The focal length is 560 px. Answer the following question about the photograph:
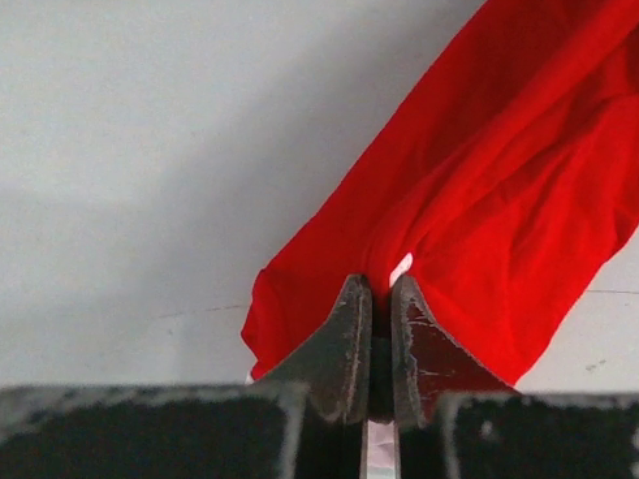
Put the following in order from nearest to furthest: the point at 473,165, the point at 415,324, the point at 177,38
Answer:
1. the point at 415,324
2. the point at 473,165
3. the point at 177,38

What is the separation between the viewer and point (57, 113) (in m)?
0.220

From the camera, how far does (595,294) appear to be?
210 mm

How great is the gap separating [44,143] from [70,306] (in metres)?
0.062

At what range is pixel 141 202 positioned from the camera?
22.0 centimetres

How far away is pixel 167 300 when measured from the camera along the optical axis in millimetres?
222

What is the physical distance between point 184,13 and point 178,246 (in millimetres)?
87

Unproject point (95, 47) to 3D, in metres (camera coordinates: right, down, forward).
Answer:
(-0.082, -0.072, 0.217)

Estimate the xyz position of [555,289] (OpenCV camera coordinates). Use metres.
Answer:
(0.084, 0.018, 0.191)

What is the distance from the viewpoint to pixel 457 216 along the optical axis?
0.176m

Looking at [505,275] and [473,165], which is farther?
[505,275]

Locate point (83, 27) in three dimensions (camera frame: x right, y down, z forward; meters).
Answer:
(-0.086, -0.079, 0.217)

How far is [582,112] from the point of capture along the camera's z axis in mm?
177

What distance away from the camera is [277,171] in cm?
21.5

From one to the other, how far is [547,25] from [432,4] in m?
0.044

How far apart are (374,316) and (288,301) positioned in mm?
67

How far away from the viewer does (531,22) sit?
189mm

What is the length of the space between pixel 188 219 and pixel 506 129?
12.2cm

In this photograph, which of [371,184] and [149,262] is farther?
[149,262]

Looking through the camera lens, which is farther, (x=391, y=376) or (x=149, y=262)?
(x=149, y=262)

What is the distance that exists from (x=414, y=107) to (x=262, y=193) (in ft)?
0.216

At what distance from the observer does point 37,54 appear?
0.717 feet

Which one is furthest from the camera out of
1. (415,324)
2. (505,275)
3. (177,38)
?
(177,38)
